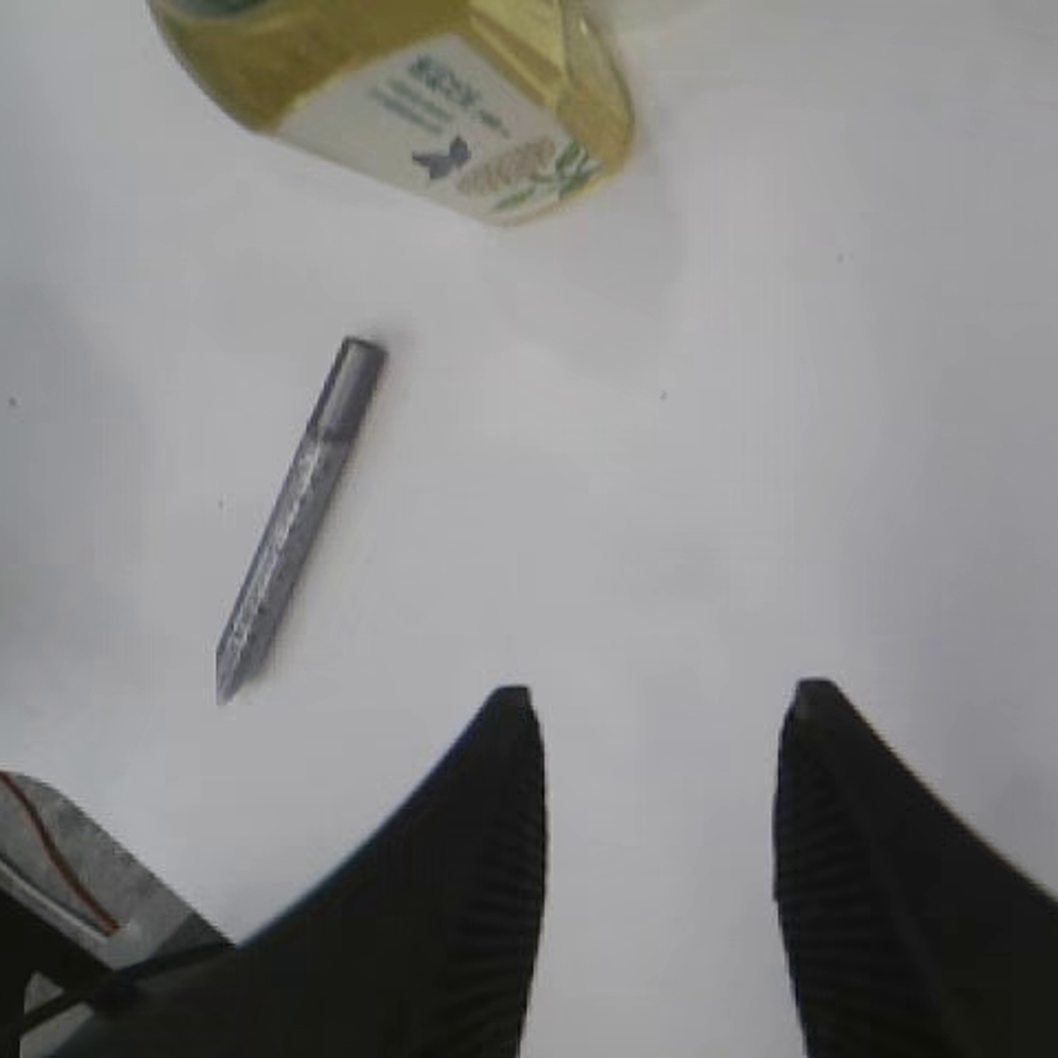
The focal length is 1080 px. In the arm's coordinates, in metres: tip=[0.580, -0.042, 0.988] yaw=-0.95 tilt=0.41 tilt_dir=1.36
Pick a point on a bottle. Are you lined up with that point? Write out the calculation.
Bottle: at (428, 91)
Going straight down, the gripper lands at: (835, 492)
Offset right in the image ≈ -0.075 m
Offset up in the image ≈ 0.093 m
Image right, in the arm's axes = (cos(yaw), sin(yaw)) = (cos(-0.95), sin(-0.95)) = (0.582, -0.813)
Image up, in the arm's axes = (-sin(yaw), cos(yaw)) = (0.813, 0.582)
Move = offset right × image right + offset up × image up = -0.075 × (0.582, -0.813) + 0.093 × (0.813, 0.582) = (0.032, 0.115) m
Goal = tip + move = (0.580, -0.042) + (0.032, 0.115) = (0.612, 0.073) m
Length of the move = √(0.032² + 0.115²) = 0.119 m
Lined up (within 0.02 m)? 0.119 ≥ 0.02, so no
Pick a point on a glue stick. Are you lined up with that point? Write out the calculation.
Glue stick: at (296, 519)
Going straight down, the gripper lands at: (835, 492)
Offset right in the image ≈ -0.170 m
Offset up in the image ≈ -0.014 m
Image right, in the arm's axes = (cos(yaw), sin(yaw)) = (cos(-0.95), sin(-0.95)) = (0.582, -0.813)
Image up, in the arm's axes = (-sin(yaw), cos(yaw)) = (0.813, 0.582)
Move = offset right × image right + offset up × image up = -0.170 × (0.582, -0.813) + (-0.014) × (0.813, 0.582) = (-0.110, 0.130) m
Goal = tip + move = (0.580, -0.042) + (-0.110, 0.130) = (0.470, 0.088) m
Length of the move = √((-0.110)² + 0.130²) = 0.170 m
Lined up (within 0.02 m)? 0.170 ≥ 0.02, so no
